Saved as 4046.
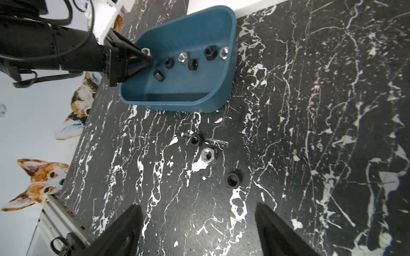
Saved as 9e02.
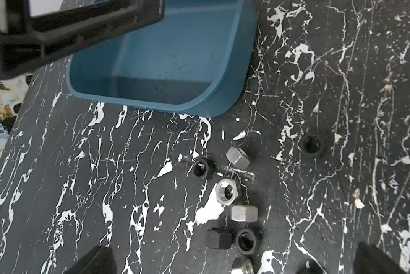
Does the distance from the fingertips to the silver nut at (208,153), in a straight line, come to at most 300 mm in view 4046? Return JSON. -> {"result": true}
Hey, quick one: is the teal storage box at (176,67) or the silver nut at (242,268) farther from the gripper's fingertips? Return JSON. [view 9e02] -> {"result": "teal storage box"}
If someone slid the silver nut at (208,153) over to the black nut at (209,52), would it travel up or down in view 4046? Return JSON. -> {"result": "up"}
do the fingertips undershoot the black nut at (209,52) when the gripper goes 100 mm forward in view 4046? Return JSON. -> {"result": true}
